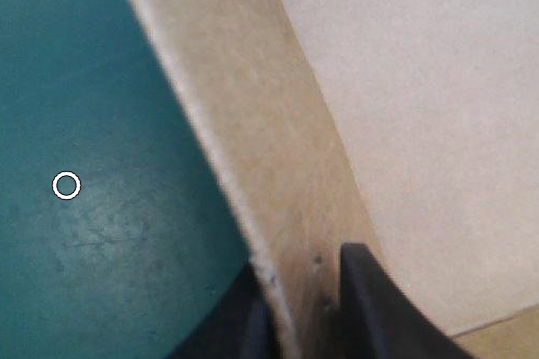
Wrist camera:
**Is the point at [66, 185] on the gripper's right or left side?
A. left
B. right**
A

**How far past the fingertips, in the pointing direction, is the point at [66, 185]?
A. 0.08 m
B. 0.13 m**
A

